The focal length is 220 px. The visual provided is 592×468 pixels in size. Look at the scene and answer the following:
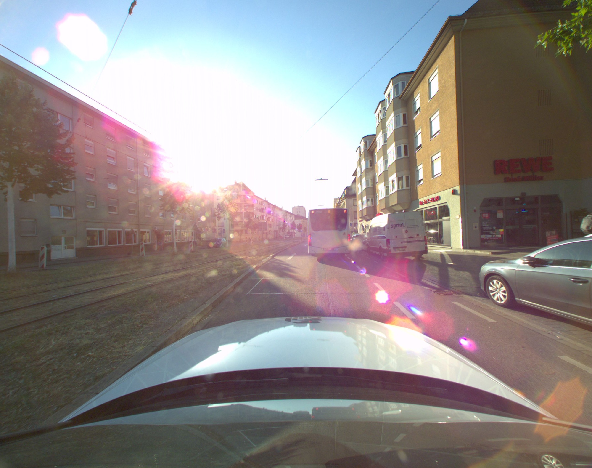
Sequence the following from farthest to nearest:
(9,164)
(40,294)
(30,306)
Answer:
(9,164) > (40,294) > (30,306)

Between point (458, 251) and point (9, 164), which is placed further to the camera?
point (458, 251)

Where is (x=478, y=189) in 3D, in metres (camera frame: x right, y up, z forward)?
(10.33, 2.47, 12.81)

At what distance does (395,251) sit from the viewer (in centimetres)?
1064

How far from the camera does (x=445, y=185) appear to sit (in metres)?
14.4

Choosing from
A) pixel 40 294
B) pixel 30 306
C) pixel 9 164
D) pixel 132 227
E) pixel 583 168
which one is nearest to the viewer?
pixel 30 306

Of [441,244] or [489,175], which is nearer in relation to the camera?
[489,175]

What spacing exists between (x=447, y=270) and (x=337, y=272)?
13.2 ft

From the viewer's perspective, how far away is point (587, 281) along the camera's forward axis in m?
2.96

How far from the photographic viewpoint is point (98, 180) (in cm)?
2289

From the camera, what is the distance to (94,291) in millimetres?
6641

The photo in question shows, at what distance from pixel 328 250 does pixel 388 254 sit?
3320 mm

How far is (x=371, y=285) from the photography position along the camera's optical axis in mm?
6619

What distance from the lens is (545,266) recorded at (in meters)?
3.48

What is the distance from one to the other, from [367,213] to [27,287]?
104ft

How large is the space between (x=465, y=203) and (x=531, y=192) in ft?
11.9

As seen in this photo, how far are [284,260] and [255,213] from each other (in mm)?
65555

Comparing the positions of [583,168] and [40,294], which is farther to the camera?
[583,168]

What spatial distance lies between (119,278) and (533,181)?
69.9ft

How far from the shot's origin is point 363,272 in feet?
29.0

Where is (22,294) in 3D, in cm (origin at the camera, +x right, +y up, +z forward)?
(-813, -178, 649)

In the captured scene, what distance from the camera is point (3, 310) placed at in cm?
508

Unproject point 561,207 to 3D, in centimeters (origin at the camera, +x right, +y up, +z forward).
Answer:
(1480, 139, 1257)
